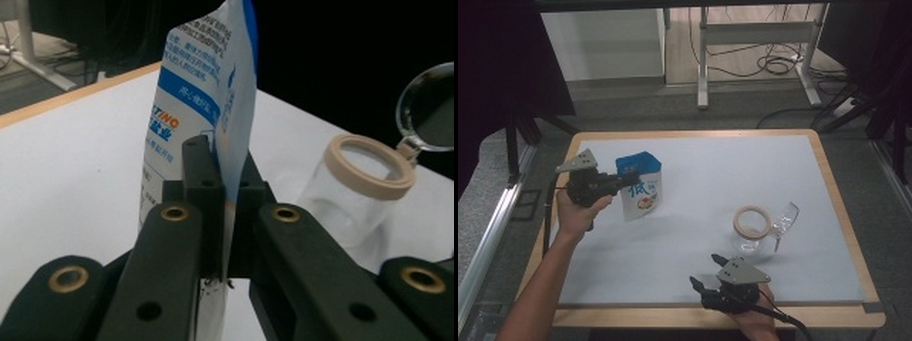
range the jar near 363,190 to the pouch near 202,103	8.6 inches
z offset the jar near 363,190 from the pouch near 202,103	6.8 inches
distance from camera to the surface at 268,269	3.1 inches
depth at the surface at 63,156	13.8 inches
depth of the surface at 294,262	2.5 inches
